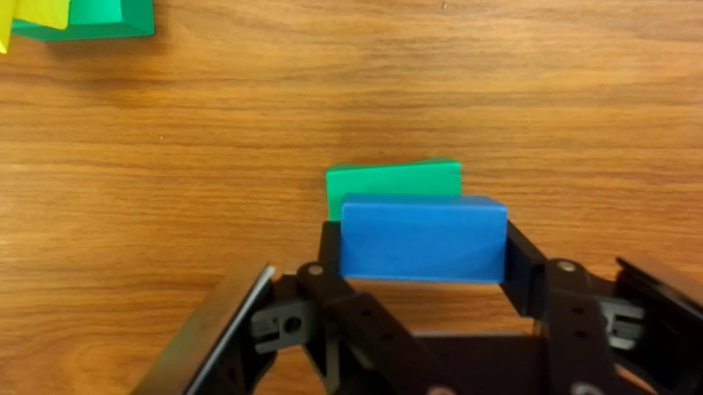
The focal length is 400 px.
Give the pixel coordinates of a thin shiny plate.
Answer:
[207,335]

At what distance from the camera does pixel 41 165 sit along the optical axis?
0.720 ft

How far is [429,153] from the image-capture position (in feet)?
0.675

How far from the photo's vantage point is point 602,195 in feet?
0.669

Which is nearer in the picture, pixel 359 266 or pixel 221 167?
pixel 359 266

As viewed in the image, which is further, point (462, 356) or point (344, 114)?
point (344, 114)

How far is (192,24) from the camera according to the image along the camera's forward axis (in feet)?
0.662

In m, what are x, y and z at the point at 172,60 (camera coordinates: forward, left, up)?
(0.205, 0.091, 0.071)

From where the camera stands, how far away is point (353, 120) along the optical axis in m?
0.205

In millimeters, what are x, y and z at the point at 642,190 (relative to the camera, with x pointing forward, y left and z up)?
(202, -146, 4)

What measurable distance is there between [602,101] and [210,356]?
0.205 meters

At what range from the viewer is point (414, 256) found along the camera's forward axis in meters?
0.152

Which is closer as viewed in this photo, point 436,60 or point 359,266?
point 359,266

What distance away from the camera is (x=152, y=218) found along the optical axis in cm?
22.1

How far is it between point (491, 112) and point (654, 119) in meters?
0.078

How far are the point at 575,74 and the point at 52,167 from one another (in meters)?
0.276

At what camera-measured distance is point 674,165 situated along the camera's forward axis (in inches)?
7.84

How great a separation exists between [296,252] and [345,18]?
0.402 feet
